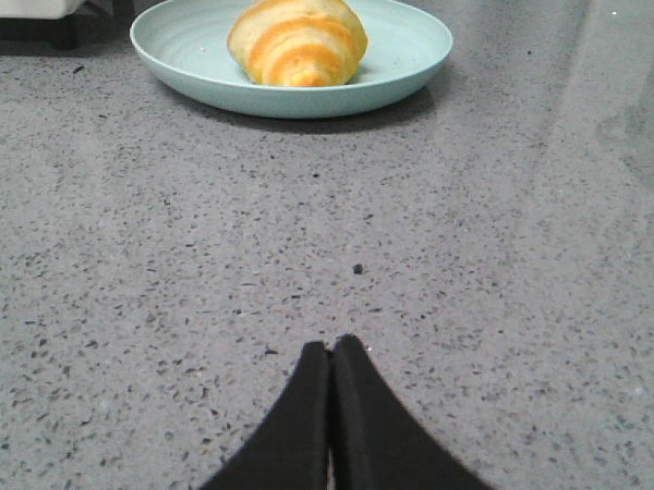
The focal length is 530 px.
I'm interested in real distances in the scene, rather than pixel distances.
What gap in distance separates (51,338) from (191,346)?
0.044 meters

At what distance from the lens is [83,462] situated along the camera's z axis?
141 mm

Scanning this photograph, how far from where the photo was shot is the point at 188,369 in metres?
0.165

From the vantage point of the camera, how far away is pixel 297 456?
0.237 ft

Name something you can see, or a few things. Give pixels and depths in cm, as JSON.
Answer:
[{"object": "plate", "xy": [407, 61], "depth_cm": 36.9}]

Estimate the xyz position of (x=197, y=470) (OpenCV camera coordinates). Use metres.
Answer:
(-0.033, 0.058, 0.141)

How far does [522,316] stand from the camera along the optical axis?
0.614ft

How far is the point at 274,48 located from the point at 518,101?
0.154 m

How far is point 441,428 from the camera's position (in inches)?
6.00

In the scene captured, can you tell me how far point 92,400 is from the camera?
155 millimetres

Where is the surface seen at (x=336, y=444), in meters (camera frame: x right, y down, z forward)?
(0.002, 0.035, 0.093)

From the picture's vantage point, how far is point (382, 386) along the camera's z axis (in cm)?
9.2

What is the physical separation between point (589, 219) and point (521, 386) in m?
0.104

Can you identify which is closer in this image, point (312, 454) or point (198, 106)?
point (312, 454)

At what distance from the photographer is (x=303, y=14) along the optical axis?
306 mm

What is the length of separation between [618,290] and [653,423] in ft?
0.188

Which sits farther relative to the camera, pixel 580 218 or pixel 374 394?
pixel 580 218

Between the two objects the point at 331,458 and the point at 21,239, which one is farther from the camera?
the point at 21,239
